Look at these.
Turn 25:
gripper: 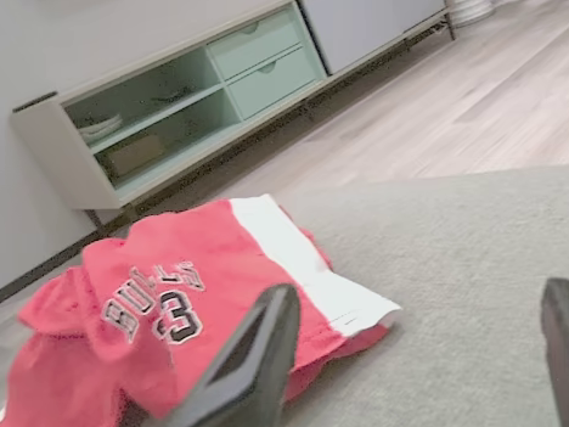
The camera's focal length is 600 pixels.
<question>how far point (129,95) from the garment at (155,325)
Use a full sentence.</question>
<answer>Point (129,95) and the garment at (155,325) sit about 2.09m from each other.</answer>
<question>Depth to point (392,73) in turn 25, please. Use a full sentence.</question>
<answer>Relative to the camera, point (392,73) in turn 25 sits at a depth of 2.85m.</answer>
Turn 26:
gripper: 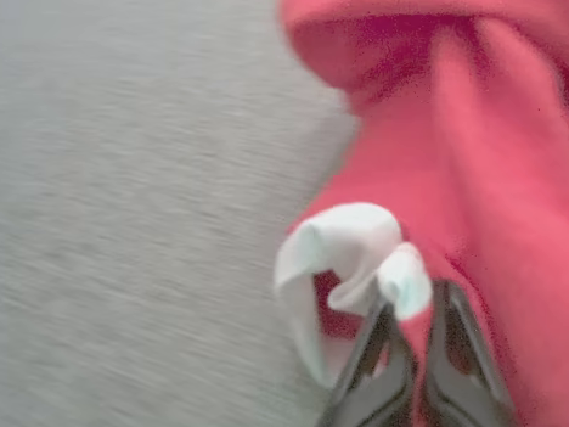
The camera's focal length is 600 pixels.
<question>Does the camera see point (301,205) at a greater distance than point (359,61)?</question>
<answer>Yes</answer>
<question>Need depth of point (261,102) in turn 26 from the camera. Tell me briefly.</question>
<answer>From the lens, point (261,102) in turn 26 is about 0.22m away.</answer>
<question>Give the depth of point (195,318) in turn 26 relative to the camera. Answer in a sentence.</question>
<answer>The distance from the camera to point (195,318) in turn 26 comes out to 0.15m.</answer>
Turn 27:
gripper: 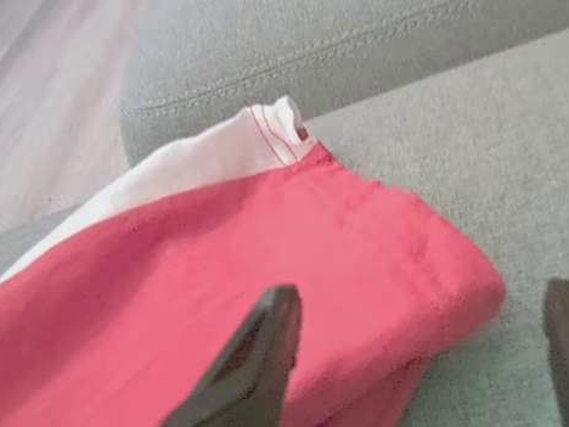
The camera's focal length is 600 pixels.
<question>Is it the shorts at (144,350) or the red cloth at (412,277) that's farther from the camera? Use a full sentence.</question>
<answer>Checking the shorts at (144,350) against the red cloth at (412,277), the farther from the camera turns out to be the shorts.</answer>
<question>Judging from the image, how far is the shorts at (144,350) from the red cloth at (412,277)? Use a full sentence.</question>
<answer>A string stretched from the shorts at (144,350) to the red cloth at (412,277) would measure 0.08m.</answer>
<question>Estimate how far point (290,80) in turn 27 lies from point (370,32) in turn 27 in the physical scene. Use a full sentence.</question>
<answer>Point (290,80) in turn 27 lies at a distance from point (370,32) in turn 27 of about 0.06m.</answer>
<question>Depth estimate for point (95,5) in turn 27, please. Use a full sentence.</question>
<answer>The z-distance from the camera to point (95,5) in turn 27 is 1.82m.</answer>
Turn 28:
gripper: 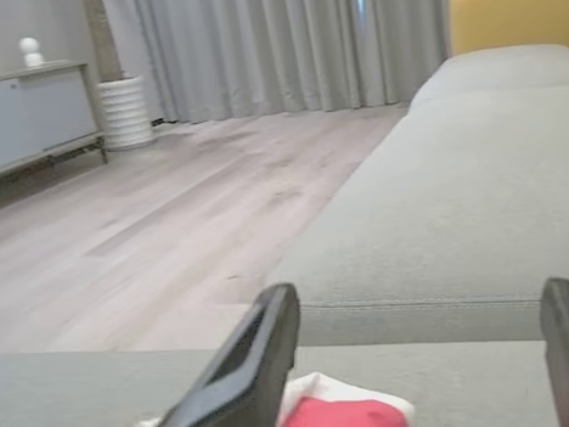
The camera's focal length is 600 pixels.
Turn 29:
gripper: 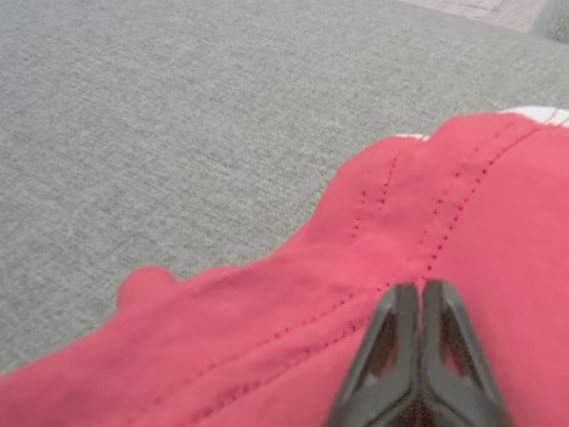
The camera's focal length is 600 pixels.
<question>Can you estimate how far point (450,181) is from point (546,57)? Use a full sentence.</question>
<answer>A straight line from point (546,57) to point (450,181) would be 0.11m long.</answer>
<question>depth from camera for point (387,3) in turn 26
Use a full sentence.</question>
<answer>The estimated depth of point (387,3) in turn 26 from the camera is 0.11m.</answer>
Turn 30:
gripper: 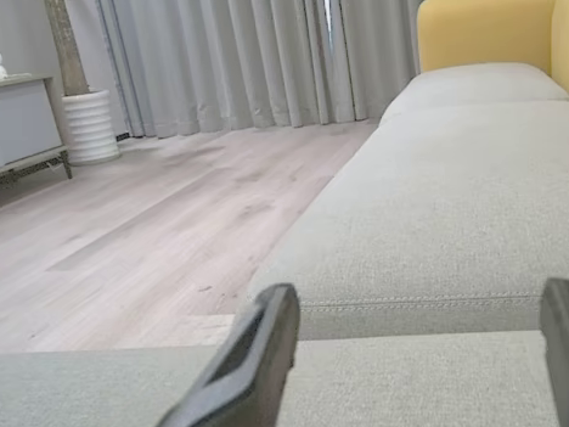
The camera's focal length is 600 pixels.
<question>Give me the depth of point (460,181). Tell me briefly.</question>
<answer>The range from the camera to point (460,181) is 0.78m.</answer>
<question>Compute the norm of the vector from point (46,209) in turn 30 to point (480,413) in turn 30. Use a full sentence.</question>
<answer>Point (480,413) in turn 30 lies at a distance from point (46,209) in turn 30 of about 2.53m.</answer>
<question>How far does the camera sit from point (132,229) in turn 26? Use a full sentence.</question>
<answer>The range from the camera to point (132,229) in turn 26 is 0.17m.</answer>
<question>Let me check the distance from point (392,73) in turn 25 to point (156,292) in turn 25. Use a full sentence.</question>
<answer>The Euclidean distance from point (392,73) in turn 25 to point (156,292) in turn 25 measures 2.69m.</answer>
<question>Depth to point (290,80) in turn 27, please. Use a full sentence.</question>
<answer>In camera coordinates, point (290,80) in turn 27 has a depth of 0.40m.</answer>
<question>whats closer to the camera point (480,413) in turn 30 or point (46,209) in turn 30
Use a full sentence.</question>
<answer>Measured from the camera, the closer of point (480,413) in turn 30 and point (46,209) in turn 30 is point (480,413) in turn 30.</answer>
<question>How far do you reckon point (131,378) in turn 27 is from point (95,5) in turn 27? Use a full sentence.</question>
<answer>In the real scene, point (131,378) in turn 27 and point (95,5) in turn 27 are separated by 1.82m, point to point.</answer>
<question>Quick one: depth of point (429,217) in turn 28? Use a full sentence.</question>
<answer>The estimated depth of point (429,217) in turn 28 from the camera is 0.65m.</answer>
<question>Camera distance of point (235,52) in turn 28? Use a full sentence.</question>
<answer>In camera coordinates, point (235,52) in turn 28 has a depth of 3.86m.</answer>
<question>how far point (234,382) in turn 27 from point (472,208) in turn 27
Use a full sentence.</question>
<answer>A straight line from point (234,382) in turn 27 to point (472,208) in turn 27 would be 0.11m long.</answer>
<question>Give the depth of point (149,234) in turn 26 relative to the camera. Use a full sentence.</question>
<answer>From where the picture was taken, point (149,234) in turn 26 is about 0.17m away.</answer>
